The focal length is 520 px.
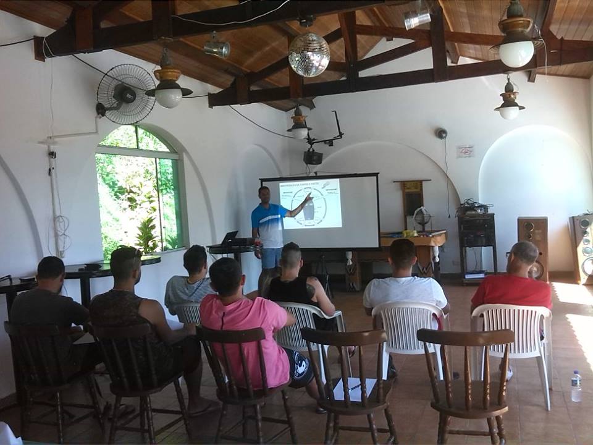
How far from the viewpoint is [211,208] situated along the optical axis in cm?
658

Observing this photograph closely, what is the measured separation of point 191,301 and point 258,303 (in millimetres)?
980

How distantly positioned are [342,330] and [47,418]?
2135mm

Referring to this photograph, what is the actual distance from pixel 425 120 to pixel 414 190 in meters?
1.13

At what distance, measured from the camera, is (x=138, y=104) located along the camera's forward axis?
15.6ft

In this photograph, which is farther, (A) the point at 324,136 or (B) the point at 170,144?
(A) the point at 324,136

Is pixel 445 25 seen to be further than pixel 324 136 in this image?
No

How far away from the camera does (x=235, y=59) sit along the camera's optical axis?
6254mm

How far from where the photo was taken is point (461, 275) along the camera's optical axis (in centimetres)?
778

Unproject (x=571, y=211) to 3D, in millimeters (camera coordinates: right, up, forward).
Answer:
(4163, 173, 7875)

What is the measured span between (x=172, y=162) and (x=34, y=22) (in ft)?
7.54

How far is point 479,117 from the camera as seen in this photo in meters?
8.09

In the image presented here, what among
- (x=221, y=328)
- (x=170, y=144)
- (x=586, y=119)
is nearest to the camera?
(x=221, y=328)

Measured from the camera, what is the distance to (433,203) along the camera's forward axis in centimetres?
843

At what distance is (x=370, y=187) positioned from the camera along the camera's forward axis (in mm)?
7227

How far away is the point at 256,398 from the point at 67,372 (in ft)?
3.83

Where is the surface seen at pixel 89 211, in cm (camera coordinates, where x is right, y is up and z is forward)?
(-189, 10, 474)

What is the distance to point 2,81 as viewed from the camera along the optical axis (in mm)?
3877

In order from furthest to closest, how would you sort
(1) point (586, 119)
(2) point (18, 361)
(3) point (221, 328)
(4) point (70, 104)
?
(1) point (586, 119), (4) point (70, 104), (2) point (18, 361), (3) point (221, 328)

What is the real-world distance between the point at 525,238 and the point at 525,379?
3.96m

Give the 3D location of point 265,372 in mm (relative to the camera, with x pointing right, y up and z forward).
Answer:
(-159, -777, 2693)

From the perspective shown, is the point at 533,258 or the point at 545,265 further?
the point at 545,265

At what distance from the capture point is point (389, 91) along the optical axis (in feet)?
28.0
